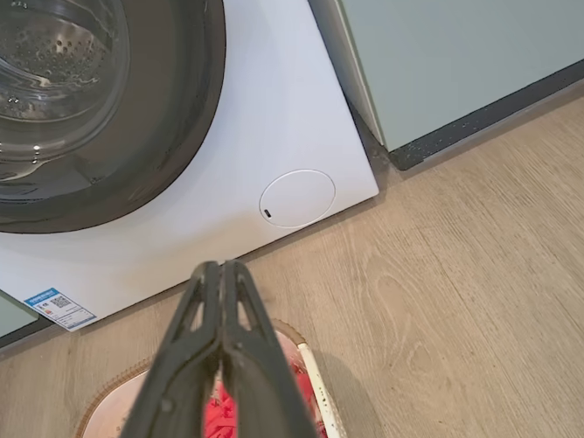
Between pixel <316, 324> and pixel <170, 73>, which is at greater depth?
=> Pixel <316, 324>
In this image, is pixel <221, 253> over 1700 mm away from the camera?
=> No
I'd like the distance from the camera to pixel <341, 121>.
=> About 568 mm
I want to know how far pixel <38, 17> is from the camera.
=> About 401 mm
